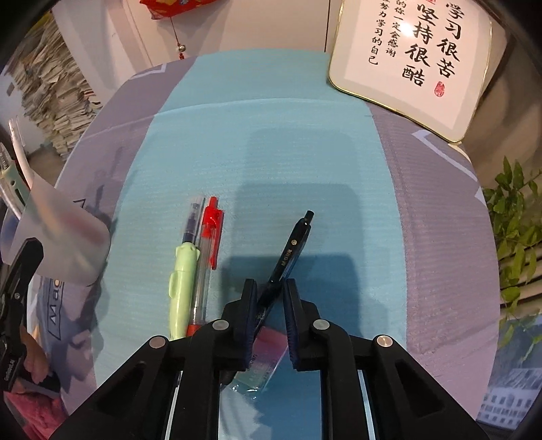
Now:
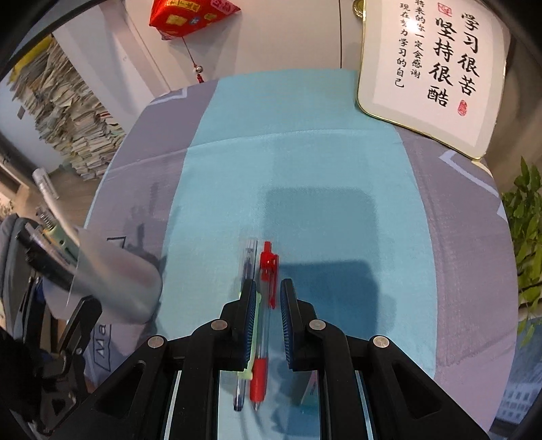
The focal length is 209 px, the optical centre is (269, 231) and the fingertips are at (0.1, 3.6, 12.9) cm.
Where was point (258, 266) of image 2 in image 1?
[201, 222]
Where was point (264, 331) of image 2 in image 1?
[201, 290]
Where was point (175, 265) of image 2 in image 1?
[124, 225]
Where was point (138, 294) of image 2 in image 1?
[87, 252]
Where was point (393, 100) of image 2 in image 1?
[366, 76]
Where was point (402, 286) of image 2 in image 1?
[366, 256]
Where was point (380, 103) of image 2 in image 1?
[352, 79]
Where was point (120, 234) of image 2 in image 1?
[81, 197]
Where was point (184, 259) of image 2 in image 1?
[133, 219]
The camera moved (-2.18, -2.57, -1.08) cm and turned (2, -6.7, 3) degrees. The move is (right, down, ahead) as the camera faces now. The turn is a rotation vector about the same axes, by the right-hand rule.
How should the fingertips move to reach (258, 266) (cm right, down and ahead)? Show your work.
Same point in image 1: (201, 222)
Lens distortion: small
With the camera's turn undone = (201, 222) rotated by (-2, 6.7, -3) degrees = (227, 232)
Parallax in y = 232 − 266 = -34 px
Pixels from centre = 232 − 231 = 1 px
Depth = (focal length × move down − pixels from centre × move ahead) / parallax = (209 × (-2.57) − 1 × (-1.08)) / (-34) = (-537.13 − (-1.08)) / (-34) = -536.05 / (-34) = 15.8 cm
Right of the camera = (x − centre x) × depth / focal length = (258 − 269) × 15.8 / 209 = -0.8 cm
Down from the camera = (y − centre y) × depth / focal length = (266 − 231) × 15.8 / 209 = 2.6 cm
From the fingertips = (right, down, depth) − fingertips = (-0.8, 2.6, 15.8) − (0.1, 3.6, 12.9) = (-0.9, -1.0, 2.9) cm
Between the fingers? no
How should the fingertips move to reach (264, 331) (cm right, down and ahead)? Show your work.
Same point in image 1: (201, 290)
Lens distortion: too large to triangulate
Estimated depth ≈ 14.3 cm
Right of the camera ≈ -0.4 cm
Down from the camera ≈ 7.5 cm
From the fingertips = (right, down, depth) − fingertips = (-0.4, 7.5, 14.3) − (0.1, 3.6, 12.9) = (-0.5, 3.9, 1.4) cm
Between the fingers? no
